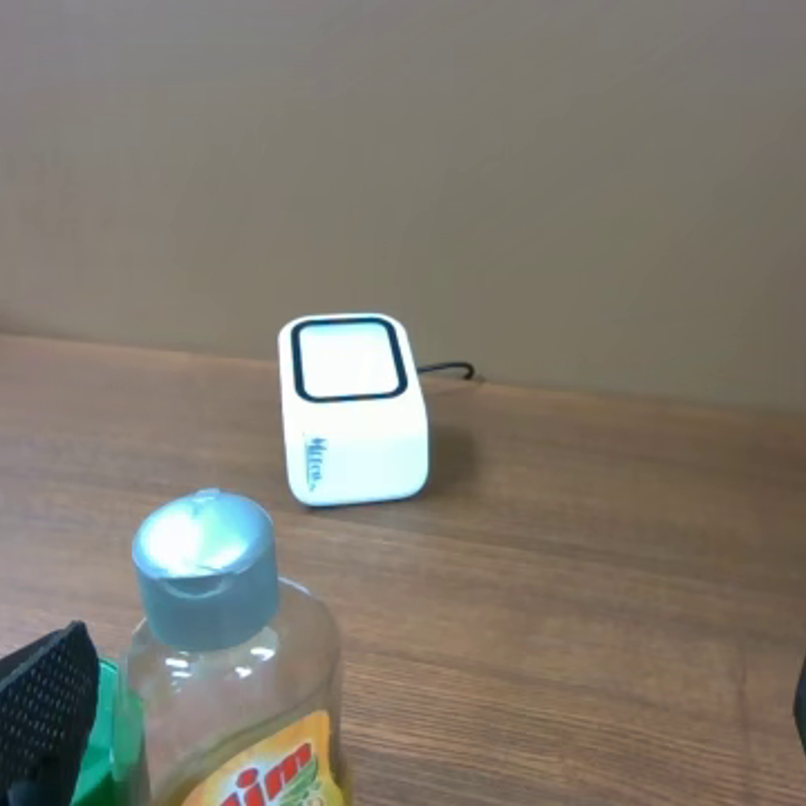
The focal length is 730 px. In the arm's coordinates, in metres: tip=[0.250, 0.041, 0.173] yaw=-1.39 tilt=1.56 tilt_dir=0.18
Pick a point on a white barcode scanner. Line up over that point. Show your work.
White barcode scanner: pixel (352, 401)
Going straight down, the gripper lands: below the picture
Error right in the picture ≈ -0.058 m
Error up in the picture ≈ 0.349 m
Picture right, in the arm's axes = (cos(yaw), sin(yaw)) = (cos(-1.39), sin(-1.39)) = (0.180, -0.984)
Picture up, in the arm's axes = (-sin(yaw), cos(yaw)) = (0.984, 0.180)
Move = error right × picture right + error up × picture up = -0.058 × (0.180, -0.984) + 0.349 × (0.984, 0.180) = (0.333, 0.120) m
Target = tip + move = (0.250, 0.041) + (0.333, 0.120) = (0.583, 0.161) m
Length of the move = √(0.333² + 0.120²) = 0.354 m
Lined up already (within 0.02 m)? 0.354 ≥ 0.02, so no
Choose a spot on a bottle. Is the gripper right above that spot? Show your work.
Bottle: pixel (233, 659)
Going straight down, the gripper lands: below the picture
Error right in the picture ≈ -0.048 m
Error up in the picture ≈ 0.055 m
Picture right, in the arm's axes = (cos(yaw), sin(yaw)) = (cos(-1.39), sin(-1.39)) = (0.180, -0.984)
Picture up, in the arm's axes = (-sin(yaw), cos(yaw)) = (0.984, 0.180)
Move = error right × picture right + error up × picture up = -0.048 × (0.180, -0.984) + 0.055 × (0.984, 0.180) = (0.045, 0.057) m
Target = tip + move = (0.250, 0.041) + (0.045, 0.057) = (0.295, 0.098) m
Length of the move = √(0.045² + 0.057²) = 0.073 m
Lined up (within 0.02 m)? 0.073 ≥ 0.02, so no
